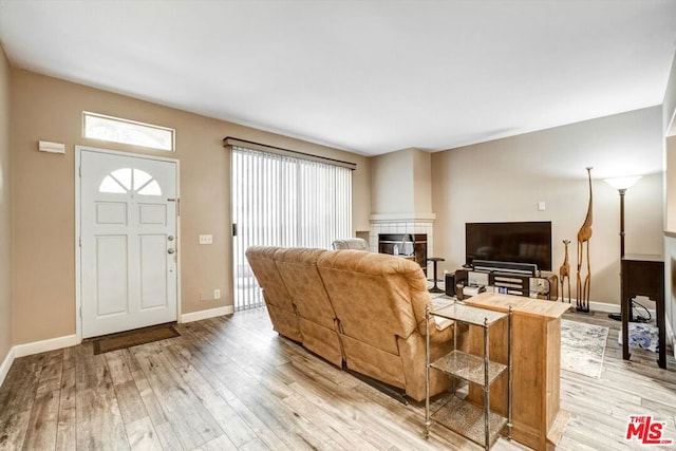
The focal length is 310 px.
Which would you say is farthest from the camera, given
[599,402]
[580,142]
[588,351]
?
[580,142]

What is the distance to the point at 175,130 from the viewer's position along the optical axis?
3.75 metres

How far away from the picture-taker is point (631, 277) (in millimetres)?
2598

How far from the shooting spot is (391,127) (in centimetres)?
450

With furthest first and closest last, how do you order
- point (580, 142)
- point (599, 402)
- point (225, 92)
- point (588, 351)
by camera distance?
point (580, 142) > point (225, 92) > point (588, 351) > point (599, 402)

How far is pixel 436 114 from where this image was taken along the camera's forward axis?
13.1 ft

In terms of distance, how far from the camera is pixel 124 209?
11.0 ft

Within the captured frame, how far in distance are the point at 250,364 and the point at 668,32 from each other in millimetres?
4154

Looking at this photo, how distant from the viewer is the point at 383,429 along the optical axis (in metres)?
1.74

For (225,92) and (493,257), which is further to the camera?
(493,257)

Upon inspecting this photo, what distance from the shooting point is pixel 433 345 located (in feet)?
6.39

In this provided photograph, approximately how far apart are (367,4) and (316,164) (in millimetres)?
3303

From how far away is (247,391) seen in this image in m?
2.17

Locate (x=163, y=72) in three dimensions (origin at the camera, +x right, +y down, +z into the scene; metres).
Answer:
(-1.65, -1.45, 2.89)

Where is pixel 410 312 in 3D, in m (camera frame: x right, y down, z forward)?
(0.44, 0.52, 1.85)

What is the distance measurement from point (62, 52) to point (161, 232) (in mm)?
1868

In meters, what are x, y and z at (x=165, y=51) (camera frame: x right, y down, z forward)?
(-1.43, -1.45, 2.54)

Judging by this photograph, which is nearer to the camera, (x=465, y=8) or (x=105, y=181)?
(x=465, y=8)

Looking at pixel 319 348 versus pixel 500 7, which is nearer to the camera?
pixel 500 7

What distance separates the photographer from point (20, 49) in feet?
8.25

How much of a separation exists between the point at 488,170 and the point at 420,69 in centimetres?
295

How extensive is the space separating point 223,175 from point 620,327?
5.09 meters

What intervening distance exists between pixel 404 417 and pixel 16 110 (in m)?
4.13
